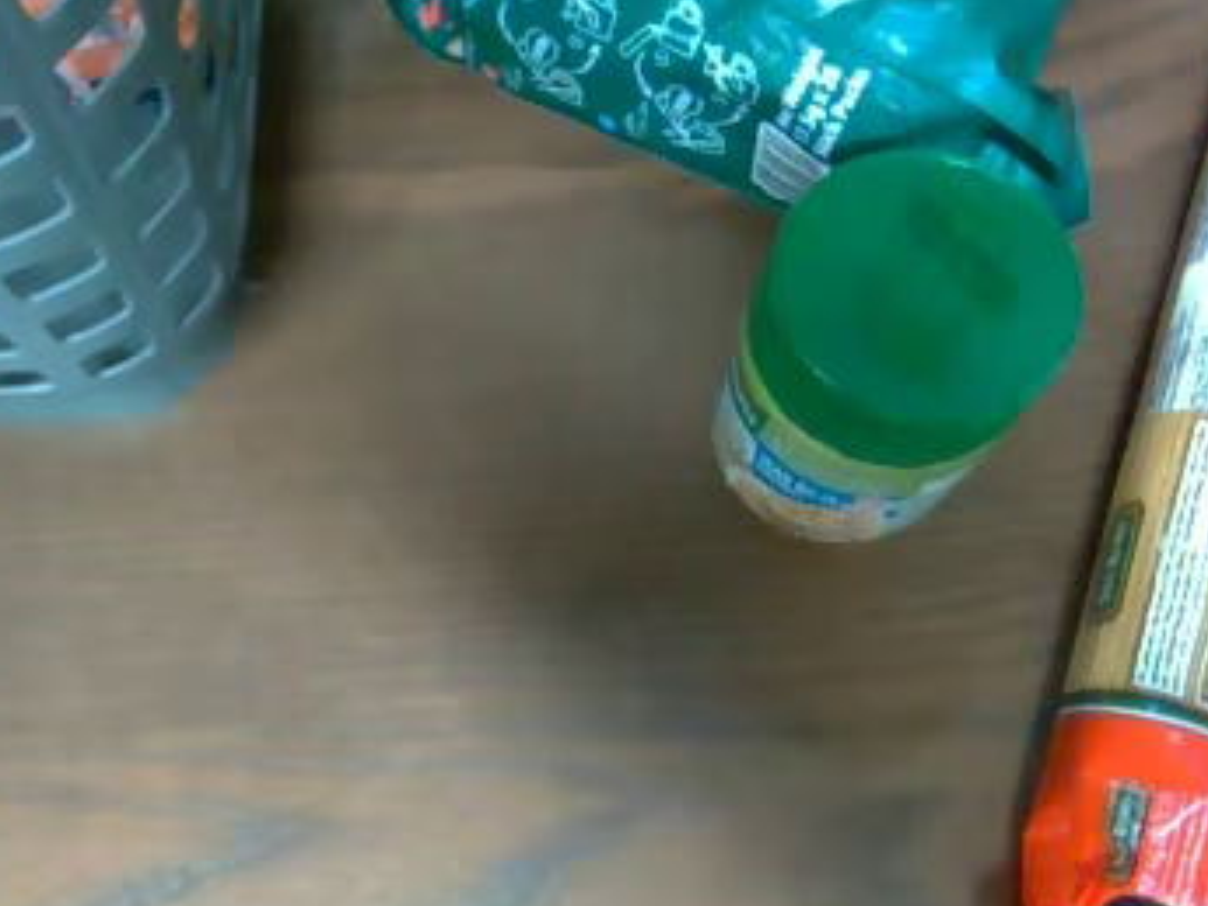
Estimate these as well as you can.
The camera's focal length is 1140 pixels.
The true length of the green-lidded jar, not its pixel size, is 3.7 inches.
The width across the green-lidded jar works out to 2.4 inches.
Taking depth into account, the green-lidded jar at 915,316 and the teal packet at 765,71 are 3.4 inches apart.
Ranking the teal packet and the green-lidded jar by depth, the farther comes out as the teal packet.
